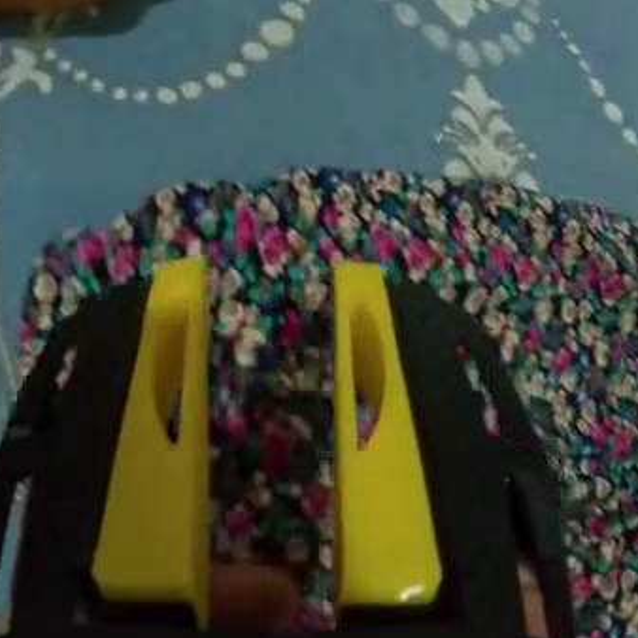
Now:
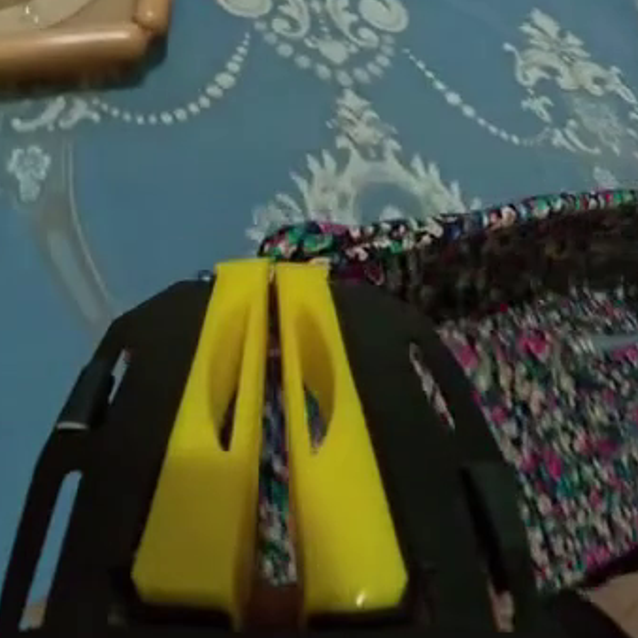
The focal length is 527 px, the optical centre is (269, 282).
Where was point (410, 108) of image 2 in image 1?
[555, 119]
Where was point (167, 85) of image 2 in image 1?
[177, 34]
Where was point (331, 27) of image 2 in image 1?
out of view
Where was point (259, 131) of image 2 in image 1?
[324, 133]
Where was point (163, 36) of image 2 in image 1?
out of view
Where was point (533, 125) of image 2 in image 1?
out of view
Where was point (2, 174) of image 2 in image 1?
out of view
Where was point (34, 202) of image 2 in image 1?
out of view
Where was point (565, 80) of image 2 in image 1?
out of view
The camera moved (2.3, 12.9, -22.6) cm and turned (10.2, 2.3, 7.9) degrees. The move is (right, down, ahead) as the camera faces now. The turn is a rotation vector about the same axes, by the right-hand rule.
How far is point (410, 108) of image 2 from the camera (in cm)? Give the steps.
Same point in image 1: (555, 119)
Lens distortion: too large to triangulate
Depth by eye ≈ 63.5 cm
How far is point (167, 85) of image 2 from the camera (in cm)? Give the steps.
Same point in image 1: (177, 34)
Lens distortion: too large to triangulate
Depth by eye ≈ 57.0 cm
